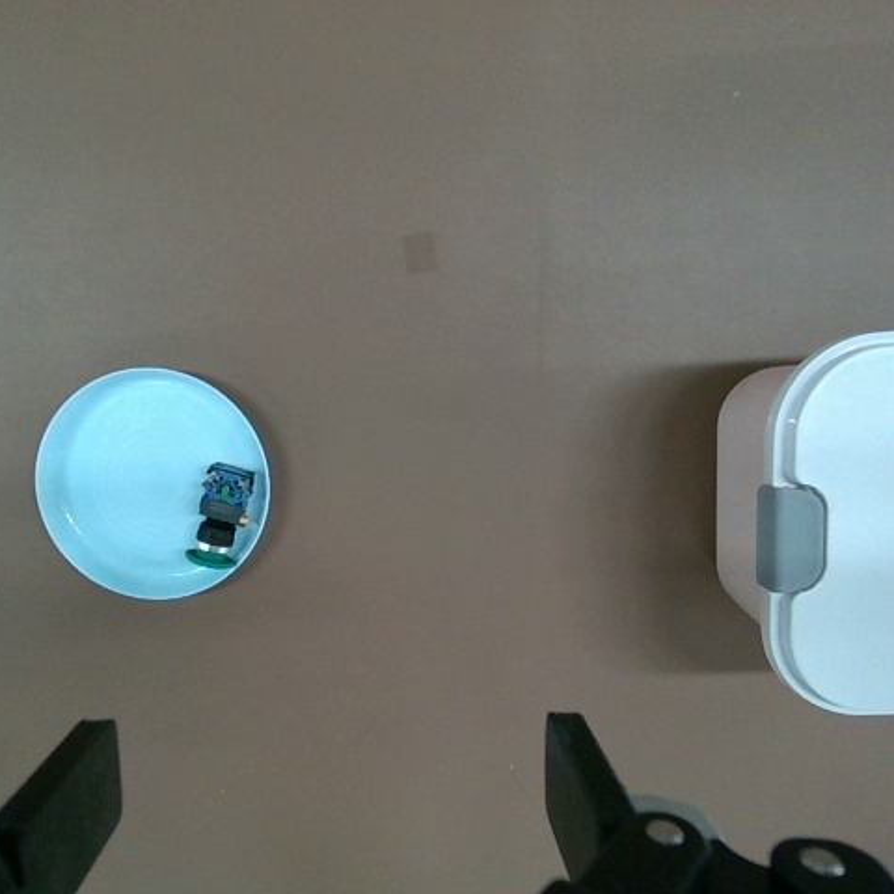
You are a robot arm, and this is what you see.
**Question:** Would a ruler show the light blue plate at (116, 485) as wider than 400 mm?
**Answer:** No.

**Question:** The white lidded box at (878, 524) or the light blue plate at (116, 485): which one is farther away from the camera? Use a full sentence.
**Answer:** For the white lidded box at (878, 524) versus the light blue plate at (116, 485), the deeper object is the light blue plate.

